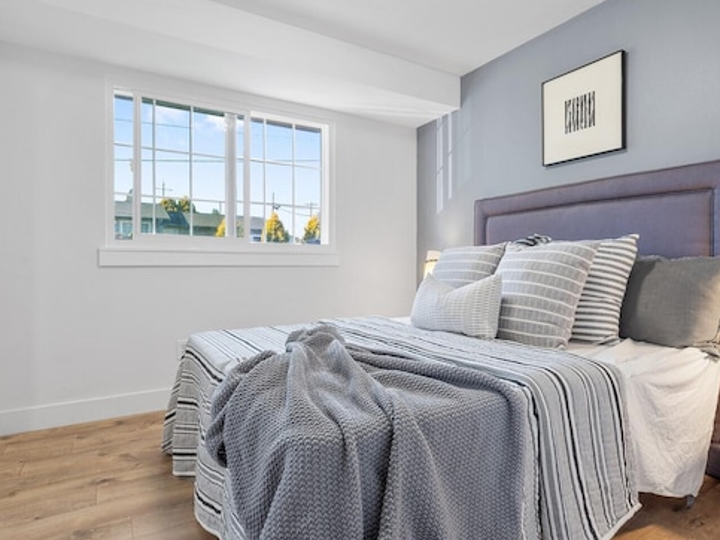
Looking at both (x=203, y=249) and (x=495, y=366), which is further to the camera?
(x=203, y=249)

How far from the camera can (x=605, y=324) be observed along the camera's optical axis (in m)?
1.93

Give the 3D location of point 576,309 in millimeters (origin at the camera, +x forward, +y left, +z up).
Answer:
(1987, -972, -178)

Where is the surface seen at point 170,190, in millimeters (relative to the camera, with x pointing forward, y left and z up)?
(3249, 1278, 538)

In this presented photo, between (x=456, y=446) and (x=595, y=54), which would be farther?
(x=595, y=54)

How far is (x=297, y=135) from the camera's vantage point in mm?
3745

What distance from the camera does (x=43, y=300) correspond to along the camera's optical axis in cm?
281

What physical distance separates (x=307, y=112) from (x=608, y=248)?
248cm

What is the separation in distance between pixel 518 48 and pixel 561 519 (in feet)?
9.72

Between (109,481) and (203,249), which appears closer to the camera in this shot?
(109,481)

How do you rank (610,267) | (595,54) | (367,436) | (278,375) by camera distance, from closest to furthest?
(367,436) → (278,375) → (610,267) → (595,54)

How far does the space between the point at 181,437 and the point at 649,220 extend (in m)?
2.47

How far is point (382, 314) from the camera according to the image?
4023 millimetres

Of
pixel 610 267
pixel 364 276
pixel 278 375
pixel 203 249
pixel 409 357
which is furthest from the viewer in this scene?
pixel 364 276

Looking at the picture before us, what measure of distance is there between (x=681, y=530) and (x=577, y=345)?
754 mm

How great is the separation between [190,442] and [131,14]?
7.11 ft

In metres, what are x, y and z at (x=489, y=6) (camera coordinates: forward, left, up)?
(2.68, -0.76, 1.53)

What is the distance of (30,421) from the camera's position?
2759mm

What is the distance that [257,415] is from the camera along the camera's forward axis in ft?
3.58

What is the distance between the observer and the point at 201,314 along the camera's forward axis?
10.7 feet

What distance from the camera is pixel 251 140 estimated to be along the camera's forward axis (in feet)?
11.6

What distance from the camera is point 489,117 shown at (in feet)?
11.0

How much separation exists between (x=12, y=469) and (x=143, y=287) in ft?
3.91
